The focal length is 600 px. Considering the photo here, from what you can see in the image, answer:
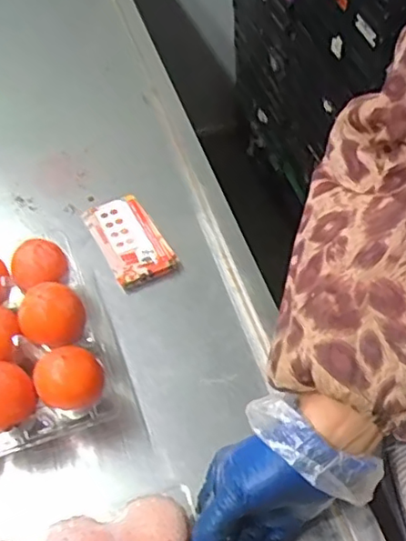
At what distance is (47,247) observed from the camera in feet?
1.630

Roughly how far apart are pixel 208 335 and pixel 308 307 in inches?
6.62

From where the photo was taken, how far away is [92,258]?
0.549m

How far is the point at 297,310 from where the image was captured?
0.334 metres

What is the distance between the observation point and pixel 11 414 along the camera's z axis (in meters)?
0.403

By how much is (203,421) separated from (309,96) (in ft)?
3.361

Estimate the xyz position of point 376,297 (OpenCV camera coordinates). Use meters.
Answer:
(0.093, 0.016, 0.317)

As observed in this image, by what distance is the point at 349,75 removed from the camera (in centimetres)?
121.5

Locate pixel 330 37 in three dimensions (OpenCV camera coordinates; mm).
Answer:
(247, -427, 1209)

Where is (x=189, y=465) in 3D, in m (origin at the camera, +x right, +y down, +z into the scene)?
(-0.009, 0.138, 0.407)

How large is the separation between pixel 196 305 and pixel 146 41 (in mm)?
614

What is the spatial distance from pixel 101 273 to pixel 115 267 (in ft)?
0.042

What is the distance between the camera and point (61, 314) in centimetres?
44.6

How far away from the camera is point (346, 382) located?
0.299m

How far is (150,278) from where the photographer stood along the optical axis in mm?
533

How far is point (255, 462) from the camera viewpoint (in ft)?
1.079
